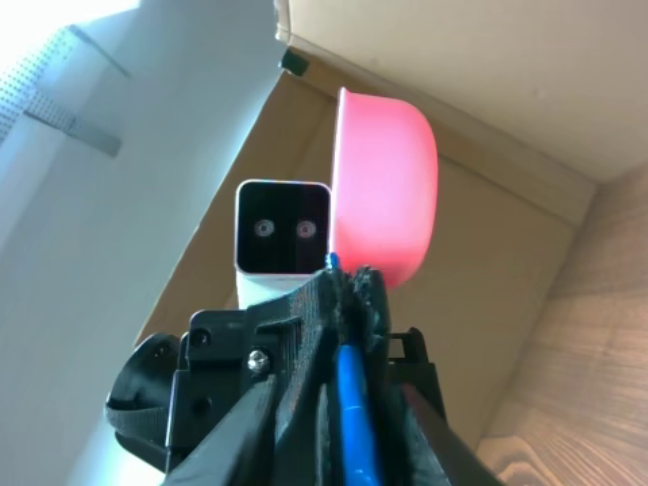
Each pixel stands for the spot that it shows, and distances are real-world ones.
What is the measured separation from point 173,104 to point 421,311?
1863mm

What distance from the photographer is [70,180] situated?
2.213 m

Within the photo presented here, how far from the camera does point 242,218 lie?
7.38 inches

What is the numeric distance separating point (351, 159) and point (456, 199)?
33.14 inches

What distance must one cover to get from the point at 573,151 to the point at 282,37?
0.678 m

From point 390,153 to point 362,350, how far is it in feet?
0.240

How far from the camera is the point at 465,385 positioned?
34.83 inches

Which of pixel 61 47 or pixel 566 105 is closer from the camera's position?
pixel 566 105

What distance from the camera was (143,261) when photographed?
218.8 cm

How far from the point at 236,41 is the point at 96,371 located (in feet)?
5.905

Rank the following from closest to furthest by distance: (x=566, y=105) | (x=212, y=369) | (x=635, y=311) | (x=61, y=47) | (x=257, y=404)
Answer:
(x=257, y=404)
(x=212, y=369)
(x=635, y=311)
(x=566, y=105)
(x=61, y=47)

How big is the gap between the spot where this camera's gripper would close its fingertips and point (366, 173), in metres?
0.075

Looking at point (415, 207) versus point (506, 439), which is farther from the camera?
point (506, 439)

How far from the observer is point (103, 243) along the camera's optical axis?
219.5 centimetres

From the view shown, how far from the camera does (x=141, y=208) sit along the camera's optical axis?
2.211m

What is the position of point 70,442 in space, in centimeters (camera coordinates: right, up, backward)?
(-121.4, -95.6, -211.6)

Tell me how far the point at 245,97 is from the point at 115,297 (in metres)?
1.190

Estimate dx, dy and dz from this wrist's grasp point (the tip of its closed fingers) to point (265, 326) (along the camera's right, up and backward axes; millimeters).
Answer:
(-21, 8, -48)

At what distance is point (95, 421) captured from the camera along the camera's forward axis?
212.3cm

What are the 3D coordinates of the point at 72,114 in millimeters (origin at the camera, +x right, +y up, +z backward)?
(-1202, 617, -2107)

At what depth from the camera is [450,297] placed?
909 mm

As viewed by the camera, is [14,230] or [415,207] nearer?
[415,207]

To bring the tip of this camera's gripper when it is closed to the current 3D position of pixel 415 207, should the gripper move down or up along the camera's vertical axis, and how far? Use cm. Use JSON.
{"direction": "up", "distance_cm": 4.6}

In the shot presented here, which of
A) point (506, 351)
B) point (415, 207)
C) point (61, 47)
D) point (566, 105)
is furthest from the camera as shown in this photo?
point (61, 47)

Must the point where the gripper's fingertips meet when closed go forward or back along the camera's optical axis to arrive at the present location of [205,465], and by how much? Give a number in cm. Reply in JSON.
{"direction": "back", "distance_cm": 3.4}

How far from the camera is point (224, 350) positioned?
0.160 m

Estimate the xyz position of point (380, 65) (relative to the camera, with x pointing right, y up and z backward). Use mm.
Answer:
(120, 379, -928)
